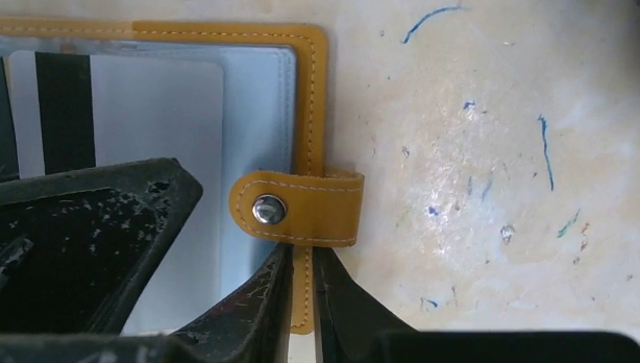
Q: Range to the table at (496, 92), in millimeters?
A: 136
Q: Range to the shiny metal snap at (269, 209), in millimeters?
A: 128
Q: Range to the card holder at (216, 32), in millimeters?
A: 134
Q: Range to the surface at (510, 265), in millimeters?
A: 152
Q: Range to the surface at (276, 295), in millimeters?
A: 109
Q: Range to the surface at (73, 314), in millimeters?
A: 89
